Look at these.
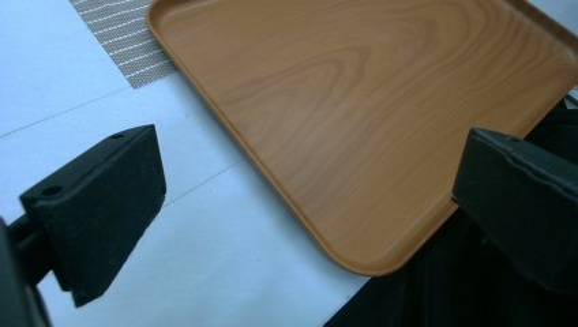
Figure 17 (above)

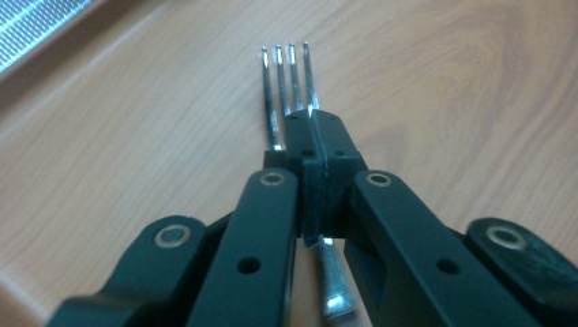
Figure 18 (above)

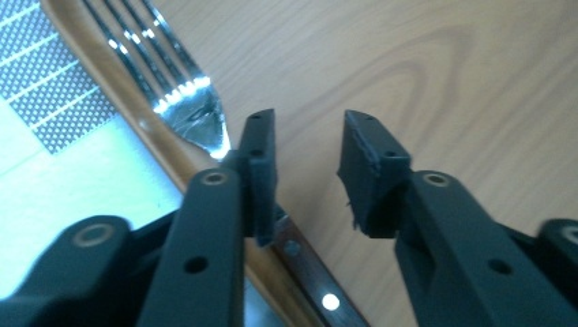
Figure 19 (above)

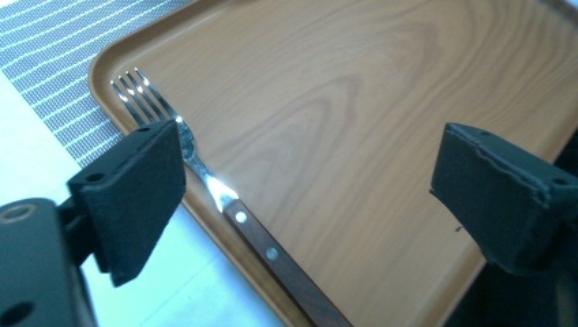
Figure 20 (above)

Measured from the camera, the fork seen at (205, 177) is 180 mm away.
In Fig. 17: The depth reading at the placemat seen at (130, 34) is 229 mm.
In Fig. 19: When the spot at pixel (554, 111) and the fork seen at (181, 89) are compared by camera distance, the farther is the spot at pixel (554, 111).
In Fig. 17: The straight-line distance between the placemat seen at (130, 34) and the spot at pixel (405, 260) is 254 mm.
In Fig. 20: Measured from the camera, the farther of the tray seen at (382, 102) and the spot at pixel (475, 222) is the tray seen at (382, 102).
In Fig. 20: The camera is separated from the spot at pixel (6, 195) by 166 mm.
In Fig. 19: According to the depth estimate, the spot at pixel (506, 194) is 148 mm from the camera.
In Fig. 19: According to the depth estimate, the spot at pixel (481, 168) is 145 mm from the camera.
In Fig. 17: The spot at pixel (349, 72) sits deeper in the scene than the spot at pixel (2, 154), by 78 mm.
